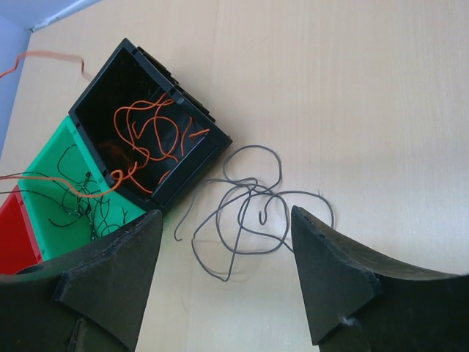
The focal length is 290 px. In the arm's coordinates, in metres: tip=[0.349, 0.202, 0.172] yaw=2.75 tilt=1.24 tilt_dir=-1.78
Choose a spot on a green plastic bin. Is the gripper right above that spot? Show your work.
Green plastic bin: pixel (62, 231)
Spot straight below the gripper: (305, 241)
Error right in the image ≈ -0.291 m
Error up in the image ≈ 0.026 m
Image right, in the arm's axes = (cos(yaw), sin(yaw)) = (cos(2.75), sin(2.75)) = (-0.924, 0.382)
Image up, in the arm's axes = (-sin(yaw), cos(yaw)) = (-0.382, -0.924)
Move = error right × image right + error up × image up = -0.291 × (-0.924, 0.382) + 0.026 × (-0.382, -0.924) = (0.259, -0.135) m
Target = tip + move = (0.349, 0.202) + (0.259, -0.135) = (0.608, 0.067) m
Distance to move = √(0.259² + (-0.135)²) = 0.292 m
Lined up (within 0.02 m)? 0.292 ≥ 0.02, so no
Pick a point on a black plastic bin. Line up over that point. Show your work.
Black plastic bin: pixel (130, 77)
Spot straight below the gripper: (305, 241)
Error right in the image ≈ -0.190 m
Error up in the image ≈ 0.214 m
Image right, in the arm's axes = (cos(yaw), sin(yaw)) = (cos(2.75), sin(2.75)) = (-0.924, 0.382)
Image up, in the arm's axes = (-sin(yaw), cos(yaw)) = (-0.382, -0.924)
Move = error right × image right + error up × image up = -0.190 × (-0.924, 0.382) + 0.214 × (-0.382, -0.924) = (0.094, -0.270) m
Target = tip + move = (0.349, 0.202) + (0.094, -0.270) = (0.443, -0.068) m
Distance to move = √(0.094² + (-0.270)²) = 0.286 m
Lined up to begin with (within 0.02 m)? 0.286 ≥ 0.02, so no
